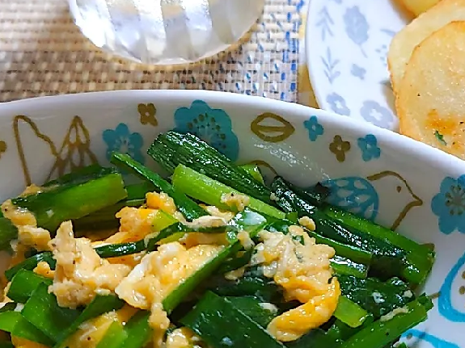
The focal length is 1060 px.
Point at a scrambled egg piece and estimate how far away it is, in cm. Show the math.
Position in the image: (299, 279)
Opposite edges: (289, 228), (310, 330)
Size in the image = sqrt((310 - 289)**2 + (330 - 228)**2) = 104 px
Physical size ~ 2.1 cm
Distance = focal length * physical size / size in the image = 1060 * 2.1 / 104 = 21.4 cm
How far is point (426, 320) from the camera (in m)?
0.22
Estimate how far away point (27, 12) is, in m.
0.31
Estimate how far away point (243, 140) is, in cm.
23.7
